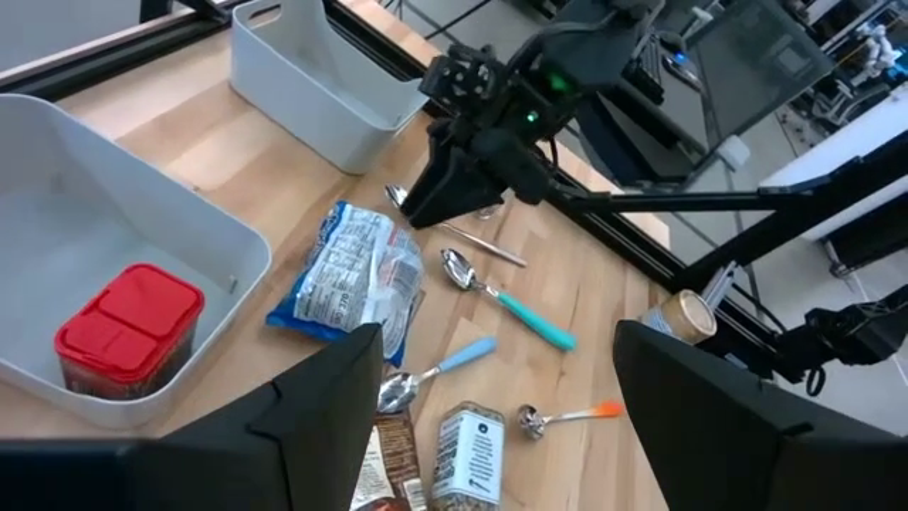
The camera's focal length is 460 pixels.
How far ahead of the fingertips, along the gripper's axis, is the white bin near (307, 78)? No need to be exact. 39 cm in the pointing direction.
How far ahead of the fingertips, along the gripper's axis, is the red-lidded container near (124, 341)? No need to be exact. 12 cm in the pointing direction.
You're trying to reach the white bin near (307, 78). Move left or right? Pretty sure it's left.
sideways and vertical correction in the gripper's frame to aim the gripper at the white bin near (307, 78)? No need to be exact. Shift 16 cm left and 7 cm up.
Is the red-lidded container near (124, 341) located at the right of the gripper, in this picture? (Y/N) N.
